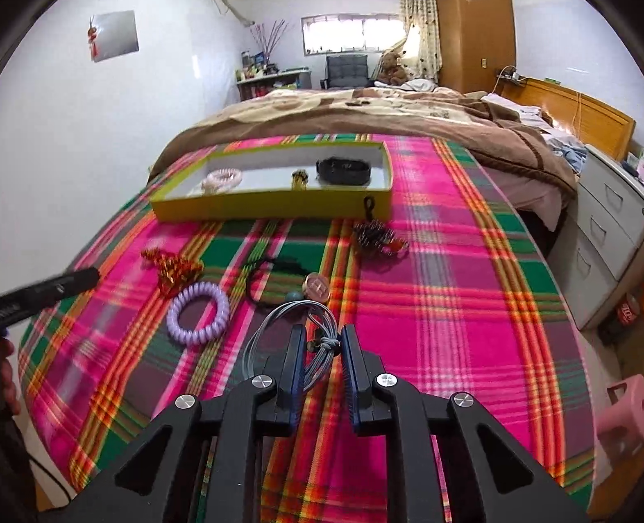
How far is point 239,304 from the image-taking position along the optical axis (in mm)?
169

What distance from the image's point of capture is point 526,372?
10.6 centimetres

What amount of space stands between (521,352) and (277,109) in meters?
1.106

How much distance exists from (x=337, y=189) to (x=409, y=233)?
0.240ft

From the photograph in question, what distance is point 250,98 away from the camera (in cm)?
231.4

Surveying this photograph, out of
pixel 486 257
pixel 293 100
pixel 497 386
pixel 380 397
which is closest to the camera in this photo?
pixel 380 397

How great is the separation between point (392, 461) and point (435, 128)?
0.887 m

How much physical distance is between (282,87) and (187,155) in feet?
7.538

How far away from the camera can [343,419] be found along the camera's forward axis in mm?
107

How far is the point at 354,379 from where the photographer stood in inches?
3.14

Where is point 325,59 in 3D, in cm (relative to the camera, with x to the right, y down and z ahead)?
(3.8, -230.1, 219.6)

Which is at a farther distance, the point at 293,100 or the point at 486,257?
the point at 293,100

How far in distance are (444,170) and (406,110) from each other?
0.825m

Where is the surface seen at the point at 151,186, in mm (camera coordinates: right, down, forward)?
(-315, -141, 376)

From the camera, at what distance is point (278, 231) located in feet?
0.750

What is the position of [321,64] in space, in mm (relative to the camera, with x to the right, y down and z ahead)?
(-4, -2259, 2231)

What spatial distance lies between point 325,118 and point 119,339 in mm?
875

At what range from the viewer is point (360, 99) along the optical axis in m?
1.011

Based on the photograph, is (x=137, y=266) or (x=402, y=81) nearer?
(x=137, y=266)

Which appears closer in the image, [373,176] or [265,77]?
[373,176]

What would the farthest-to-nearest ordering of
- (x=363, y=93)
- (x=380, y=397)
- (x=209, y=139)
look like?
1. (x=363, y=93)
2. (x=209, y=139)
3. (x=380, y=397)

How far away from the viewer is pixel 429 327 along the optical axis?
14.3cm

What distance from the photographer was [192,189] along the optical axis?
0.330 metres
